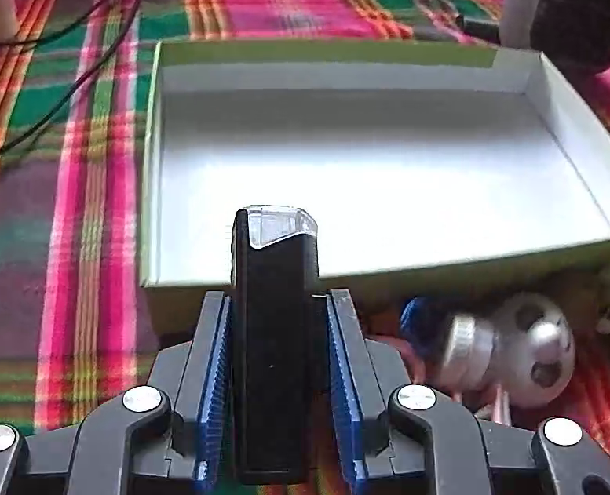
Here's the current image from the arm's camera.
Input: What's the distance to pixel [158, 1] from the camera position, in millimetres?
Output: About 319 millimetres
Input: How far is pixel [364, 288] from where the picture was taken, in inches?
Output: About 6.5 inches
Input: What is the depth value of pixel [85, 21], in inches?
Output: About 11.7 inches
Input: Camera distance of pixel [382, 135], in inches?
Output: About 9.9 inches
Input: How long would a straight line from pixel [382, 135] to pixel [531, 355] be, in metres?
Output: About 0.140 metres
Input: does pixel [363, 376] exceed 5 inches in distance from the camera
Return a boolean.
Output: False
